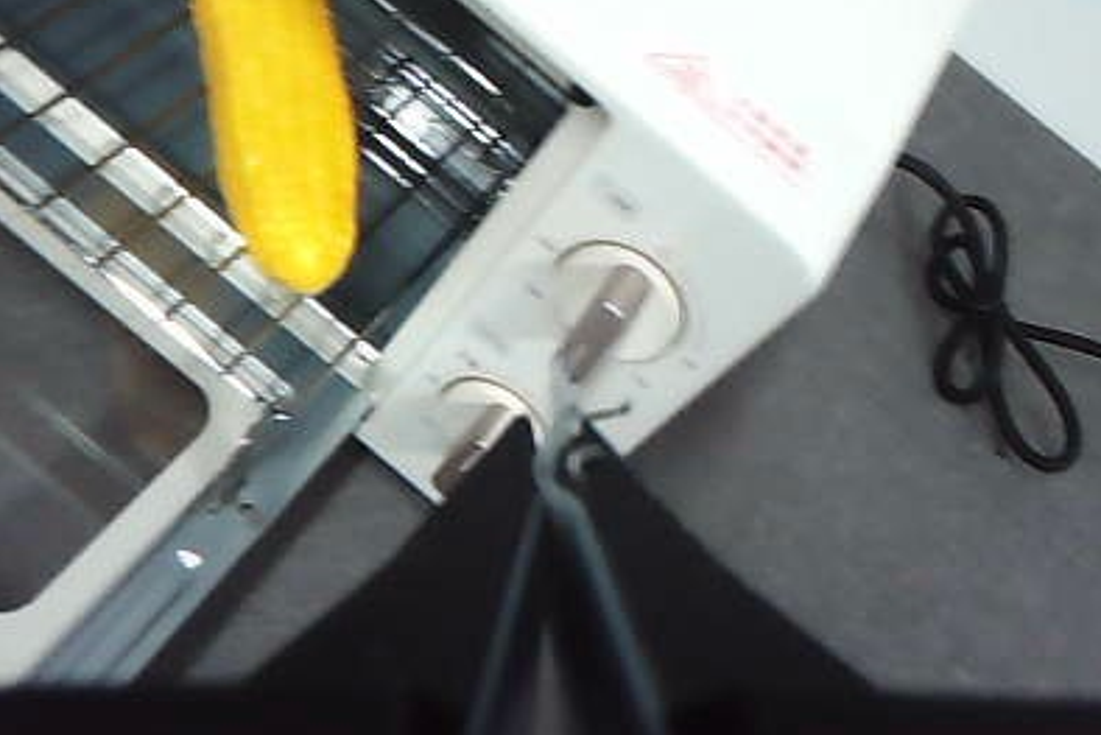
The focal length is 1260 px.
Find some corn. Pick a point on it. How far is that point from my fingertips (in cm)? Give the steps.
Where the fingertips would meet: at (552, 448), depth ≈ 13.4 cm
Corn: at (280, 104), depth ≈ 35.8 cm
Ahead = object depth − fingertip depth = 35.8 − 13.4 = 22.4 cm
Right of the fingertips ≈ -7.7 cm
Down from the fingertips ≈ -5.5 cm
Distance = √(ahead² + right² + down²) = √(22.4² + (-7.7)² + (-5.5)²) = 24.3 cm
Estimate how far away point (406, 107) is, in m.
0.497
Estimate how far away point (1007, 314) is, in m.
0.609
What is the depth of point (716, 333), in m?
0.316
